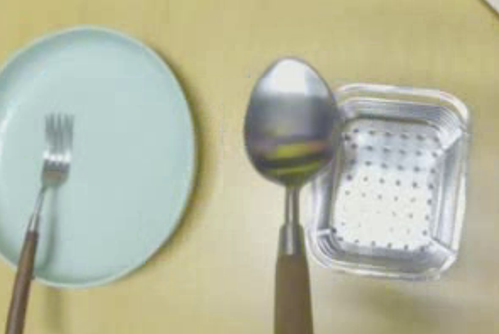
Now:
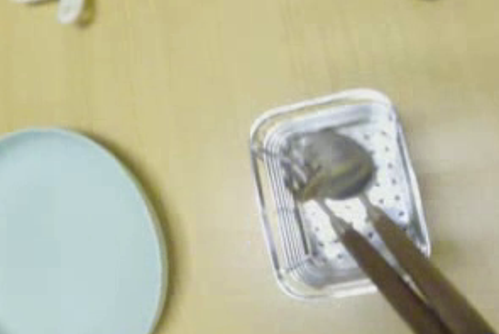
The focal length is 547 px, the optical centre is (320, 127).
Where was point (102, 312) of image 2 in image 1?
[105, 223]
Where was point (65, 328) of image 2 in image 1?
[61, 229]
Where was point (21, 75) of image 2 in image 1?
out of view
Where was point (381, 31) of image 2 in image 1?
[465, 46]
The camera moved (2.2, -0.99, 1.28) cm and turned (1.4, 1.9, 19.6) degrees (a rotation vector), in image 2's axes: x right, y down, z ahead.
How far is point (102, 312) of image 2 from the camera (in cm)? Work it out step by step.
In image 1: (105, 223)
Lens distortion: too large to triangulate
Depth ~ 34.4 cm
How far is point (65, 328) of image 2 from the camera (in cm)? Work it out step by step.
In image 1: (61, 229)
Lens distortion: too large to triangulate
Depth ~ 34.6 cm
